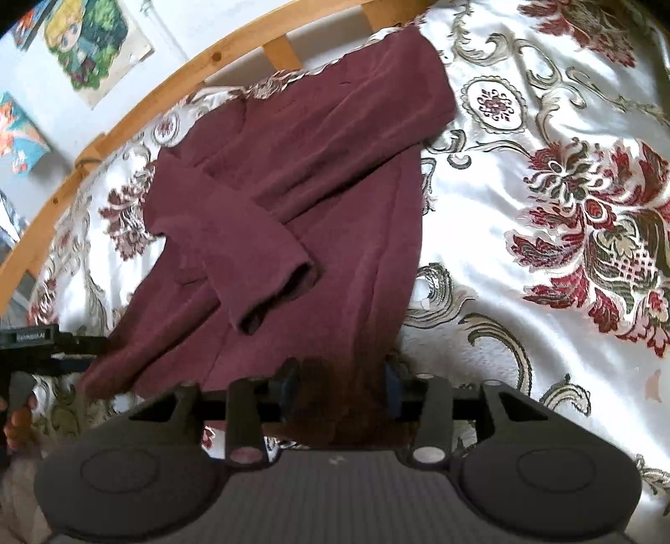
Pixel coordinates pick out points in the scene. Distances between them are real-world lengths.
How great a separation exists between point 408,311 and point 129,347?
0.868 ft

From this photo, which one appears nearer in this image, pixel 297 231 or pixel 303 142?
pixel 297 231

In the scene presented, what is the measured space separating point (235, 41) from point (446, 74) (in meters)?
0.404

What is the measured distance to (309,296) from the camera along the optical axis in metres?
0.200

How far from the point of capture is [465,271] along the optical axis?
0.189 meters

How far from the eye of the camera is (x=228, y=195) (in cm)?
32.6

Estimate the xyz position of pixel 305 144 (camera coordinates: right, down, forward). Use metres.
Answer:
(-0.036, -0.160, 0.312)

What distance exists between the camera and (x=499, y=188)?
0.203 meters

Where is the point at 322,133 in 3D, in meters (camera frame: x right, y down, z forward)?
(-0.017, -0.167, 0.298)

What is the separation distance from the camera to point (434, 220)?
8.59 inches

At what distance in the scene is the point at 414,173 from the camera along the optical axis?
24.7cm

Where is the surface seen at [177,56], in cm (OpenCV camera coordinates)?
(-34.6, -50.4, 45.3)

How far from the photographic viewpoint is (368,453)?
0.058 meters

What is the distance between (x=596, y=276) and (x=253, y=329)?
0.224 metres

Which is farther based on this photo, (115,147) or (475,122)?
(115,147)

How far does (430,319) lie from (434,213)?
3.35 inches

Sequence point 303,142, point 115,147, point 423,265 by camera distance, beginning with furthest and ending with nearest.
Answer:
point 115,147, point 303,142, point 423,265

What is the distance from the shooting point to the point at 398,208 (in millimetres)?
232

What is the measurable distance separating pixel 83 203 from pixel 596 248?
701 mm

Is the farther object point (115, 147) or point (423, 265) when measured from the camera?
point (115, 147)

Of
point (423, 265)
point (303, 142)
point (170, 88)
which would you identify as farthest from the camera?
point (170, 88)

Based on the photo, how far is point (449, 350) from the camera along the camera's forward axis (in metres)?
0.169

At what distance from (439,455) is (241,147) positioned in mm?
431
